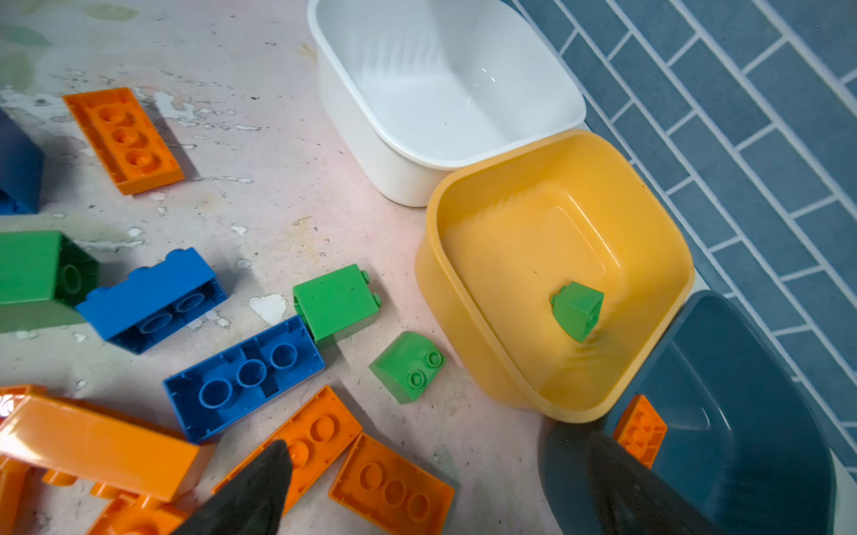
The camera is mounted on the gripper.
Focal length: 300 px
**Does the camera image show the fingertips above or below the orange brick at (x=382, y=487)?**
In the camera image, the fingertips are above the orange brick at (x=382, y=487).

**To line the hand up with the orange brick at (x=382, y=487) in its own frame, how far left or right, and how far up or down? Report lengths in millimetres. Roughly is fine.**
The sideways and vertical offset from the gripper's axis to the orange brick at (x=382, y=487) is 29 millimeters to the left and 85 millimeters down.

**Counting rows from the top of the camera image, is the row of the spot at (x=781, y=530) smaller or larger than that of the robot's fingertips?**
The row number is larger for the spot at (x=781, y=530).

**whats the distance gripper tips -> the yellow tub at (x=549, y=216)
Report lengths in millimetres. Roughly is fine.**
The separation between the fingertips and the yellow tub measures 277 millimeters.

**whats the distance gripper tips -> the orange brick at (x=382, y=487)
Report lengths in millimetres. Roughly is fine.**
The separation between the fingertips and the orange brick at (x=382, y=487) measures 99 millimeters.

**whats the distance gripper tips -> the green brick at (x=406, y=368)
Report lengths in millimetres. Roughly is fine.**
The separation between the fingertips and the green brick at (x=406, y=368) measures 84 millimeters.

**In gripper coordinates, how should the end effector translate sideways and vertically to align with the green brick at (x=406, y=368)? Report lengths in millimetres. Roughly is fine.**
The alignment correction needed for the green brick at (x=406, y=368) in the end effector's frame is 15 millimeters to the left and 36 millimeters down.

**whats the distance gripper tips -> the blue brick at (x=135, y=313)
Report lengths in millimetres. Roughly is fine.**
The separation between the fingertips and the blue brick at (x=135, y=313) measures 146 millimeters.

